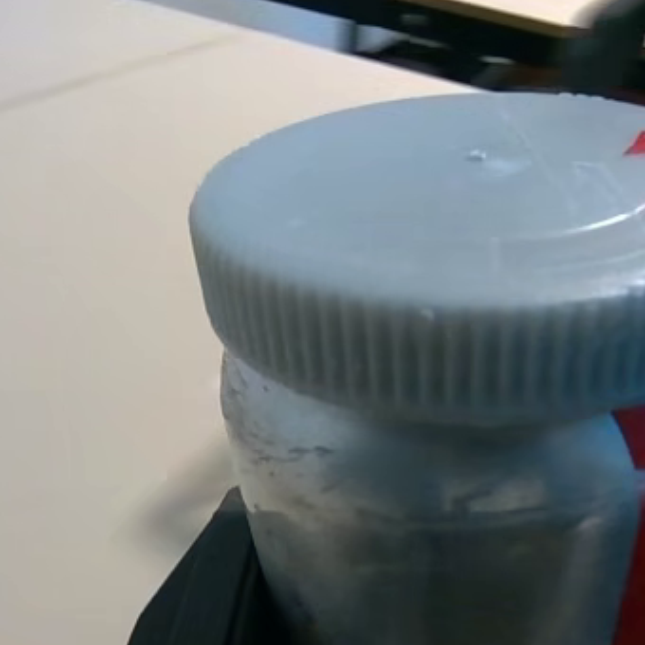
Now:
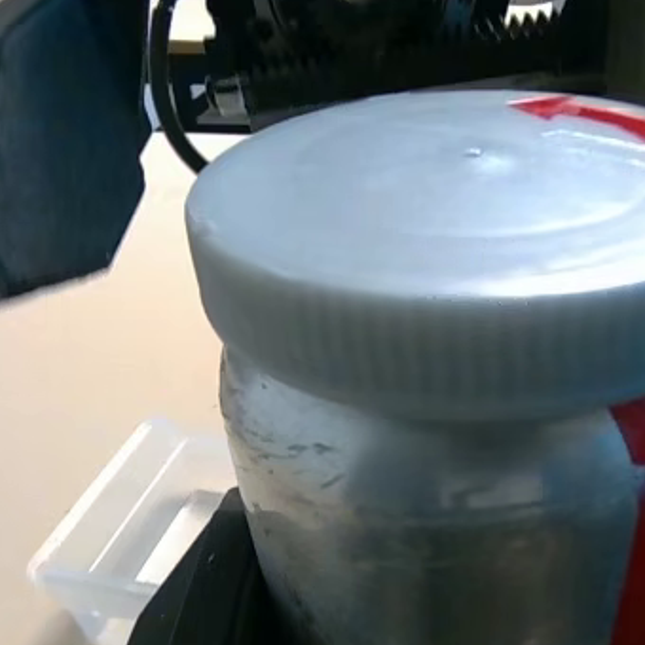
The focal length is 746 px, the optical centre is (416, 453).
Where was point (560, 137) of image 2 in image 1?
moved
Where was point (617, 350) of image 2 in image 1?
on the gripper
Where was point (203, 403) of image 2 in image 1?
hidden
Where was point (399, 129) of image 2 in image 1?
moved
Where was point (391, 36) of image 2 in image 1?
out of view
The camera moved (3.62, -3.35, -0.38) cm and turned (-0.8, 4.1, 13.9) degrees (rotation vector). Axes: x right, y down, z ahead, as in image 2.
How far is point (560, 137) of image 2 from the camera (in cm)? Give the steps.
In image 1: it moved, so can't triangulate
Depth ≈ 8.6 cm
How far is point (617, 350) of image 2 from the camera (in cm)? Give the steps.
In image 1: it moves with the camera, so can't triangulate
Depth ≈ 6.3 cm
